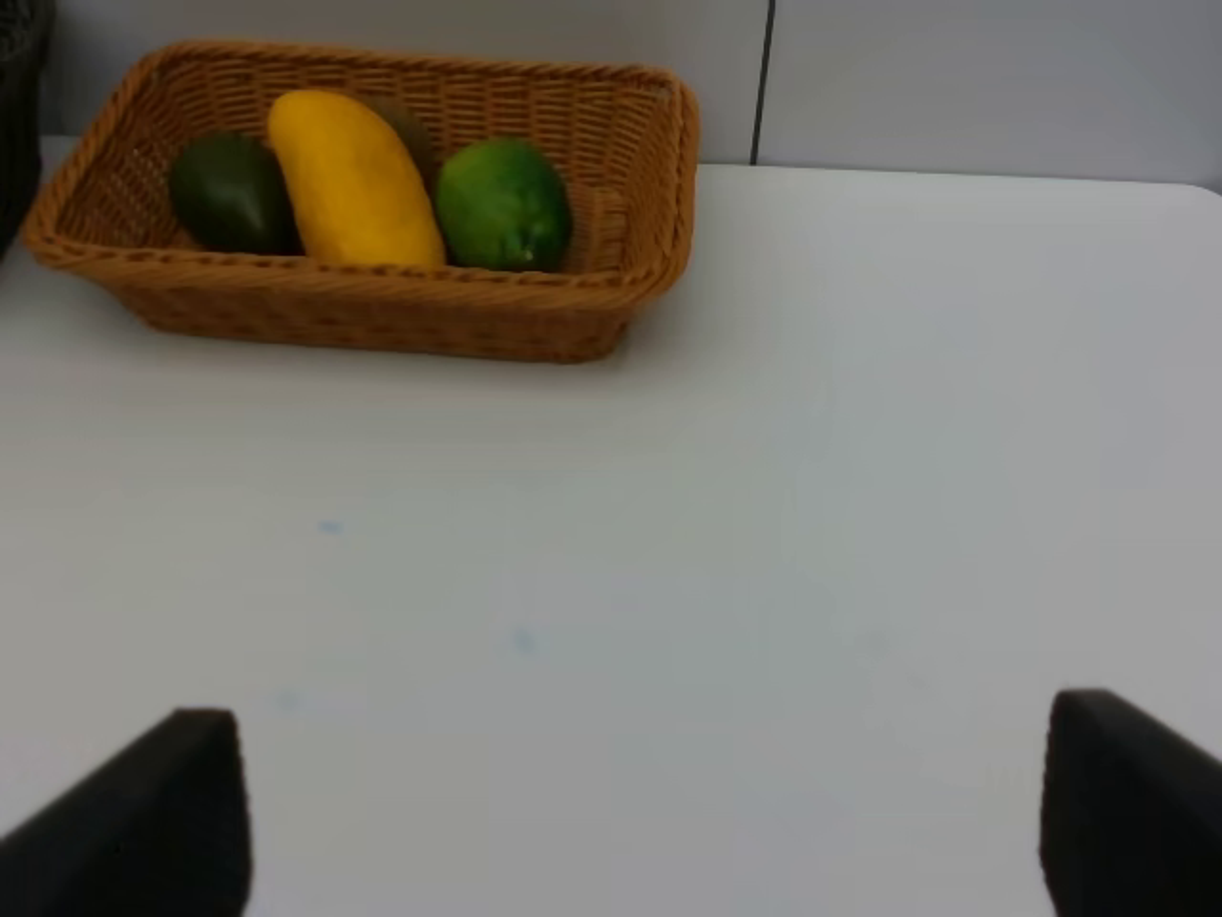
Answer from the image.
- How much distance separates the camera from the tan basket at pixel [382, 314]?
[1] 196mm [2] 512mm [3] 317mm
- 2
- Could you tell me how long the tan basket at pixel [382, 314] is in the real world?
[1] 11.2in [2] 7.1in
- 1
